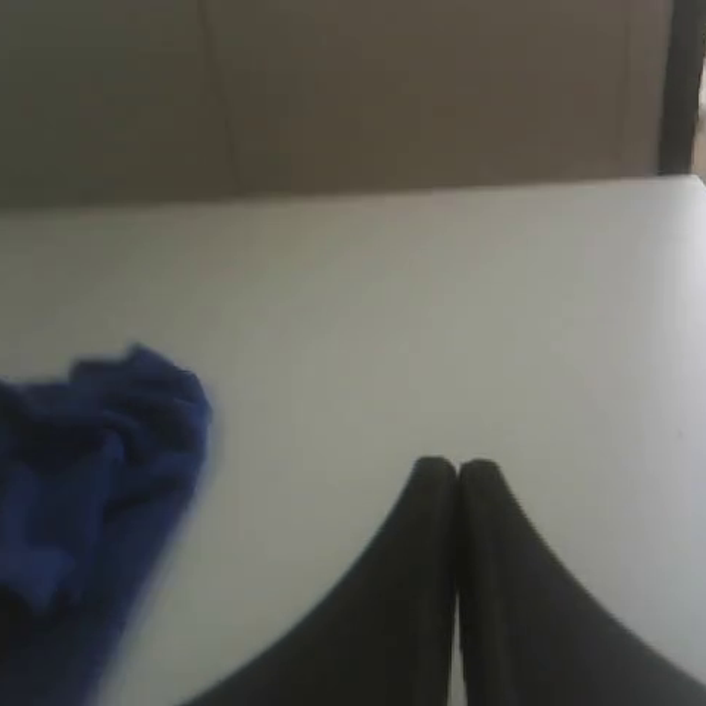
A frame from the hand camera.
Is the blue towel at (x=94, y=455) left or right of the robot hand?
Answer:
left
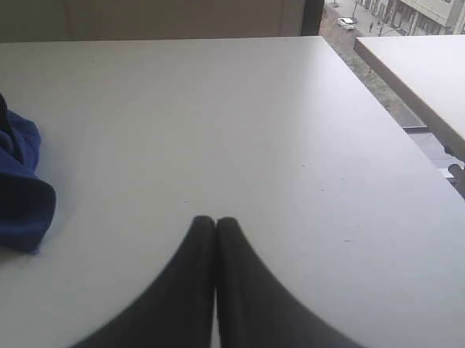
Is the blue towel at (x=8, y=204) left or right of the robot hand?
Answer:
left
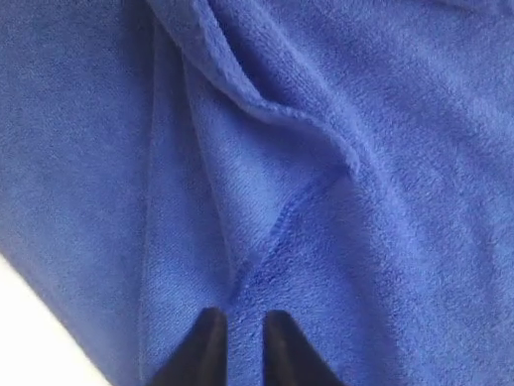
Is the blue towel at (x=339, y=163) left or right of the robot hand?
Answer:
right
